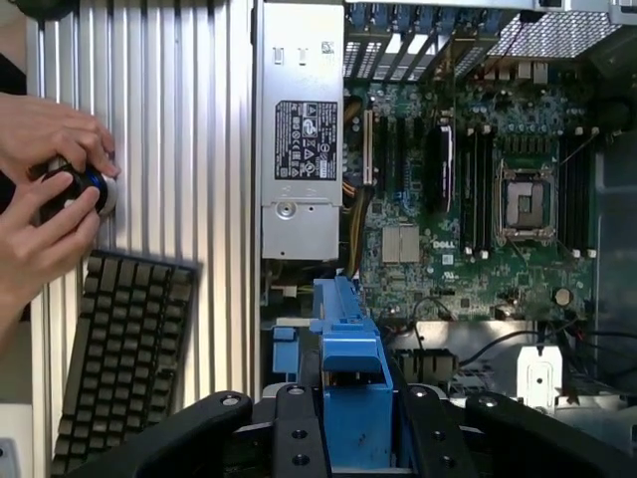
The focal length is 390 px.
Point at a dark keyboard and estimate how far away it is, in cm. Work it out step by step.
Location: (125, 350)
Edge pixels: (70, 362), (173, 381)
Apparent size = √((173 − 70)² + (381 − 362)²) = 105 px
Real size ≈ 12.1 cm
Depth = focal length × real size ÷ apparent size = 390 × 12.1 ÷ 105 = 44.9 cm
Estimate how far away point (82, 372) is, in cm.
45.4
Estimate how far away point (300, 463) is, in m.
0.077
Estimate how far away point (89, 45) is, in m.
0.476
